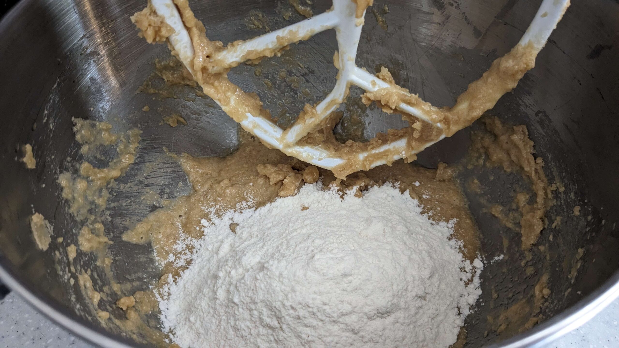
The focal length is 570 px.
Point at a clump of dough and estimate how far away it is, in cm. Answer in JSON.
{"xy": [288, 177], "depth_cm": 25.7}
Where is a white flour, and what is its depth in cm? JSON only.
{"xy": [323, 276], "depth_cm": 21.8}
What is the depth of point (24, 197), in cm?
20.1
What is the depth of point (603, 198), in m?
0.200
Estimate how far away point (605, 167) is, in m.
0.201
